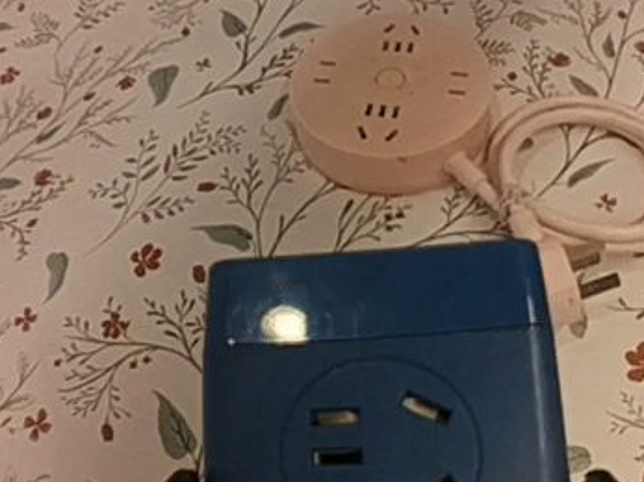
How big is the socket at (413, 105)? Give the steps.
Actual size ~ 9.5 cm
Opposite edges: (290, 105), (492, 105)
Size in the image = 492 - 290 = 202 px
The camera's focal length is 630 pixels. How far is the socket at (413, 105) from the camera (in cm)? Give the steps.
Depth = focal length * actual size / size in the image = 630 * 9.5 / 202 = 29.6 cm
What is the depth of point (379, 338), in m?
0.097
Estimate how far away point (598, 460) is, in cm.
21.9
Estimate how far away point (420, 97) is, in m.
0.297
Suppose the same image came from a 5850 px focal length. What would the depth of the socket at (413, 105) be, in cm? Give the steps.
Depth = focal length * actual size / size in the image = 5850 * 9.5 / 202 = 275.1 cm
